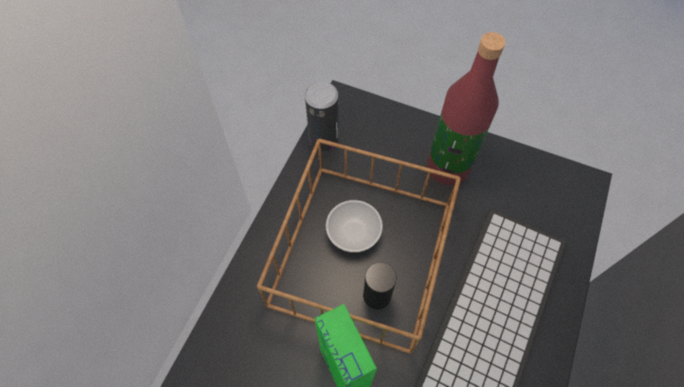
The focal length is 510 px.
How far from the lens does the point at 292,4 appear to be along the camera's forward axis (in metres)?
2.31

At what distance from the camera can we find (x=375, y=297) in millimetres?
730

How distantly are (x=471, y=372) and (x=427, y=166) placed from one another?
34.7 centimetres

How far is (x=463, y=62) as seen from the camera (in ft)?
7.04

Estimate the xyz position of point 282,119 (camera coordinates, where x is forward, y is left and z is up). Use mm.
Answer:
(2009, 232, 289)

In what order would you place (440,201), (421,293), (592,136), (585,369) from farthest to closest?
(592,136) → (585,369) → (440,201) → (421,293)

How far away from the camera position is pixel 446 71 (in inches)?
83.61

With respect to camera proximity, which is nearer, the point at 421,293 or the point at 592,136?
the point at 421,293

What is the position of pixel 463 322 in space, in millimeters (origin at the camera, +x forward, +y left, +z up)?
(759, -180, -191)

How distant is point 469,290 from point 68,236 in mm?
724

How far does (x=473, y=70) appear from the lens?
67.4 cm

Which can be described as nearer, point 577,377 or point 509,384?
point 509,384

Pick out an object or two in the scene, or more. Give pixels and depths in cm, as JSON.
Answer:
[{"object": "cylinder", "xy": [379, 285], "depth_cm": 70.7}, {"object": "can", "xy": [322, 114], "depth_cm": 81.2}, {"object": "bottle", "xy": [467, 114], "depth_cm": 71.5}, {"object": "box", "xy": [344, 349], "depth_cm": 57.0}]

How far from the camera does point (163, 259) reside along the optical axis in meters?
1.33

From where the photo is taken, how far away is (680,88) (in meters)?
2.08

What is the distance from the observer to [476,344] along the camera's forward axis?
2.430ft

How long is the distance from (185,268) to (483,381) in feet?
3.30

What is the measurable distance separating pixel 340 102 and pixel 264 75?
1.23 meters
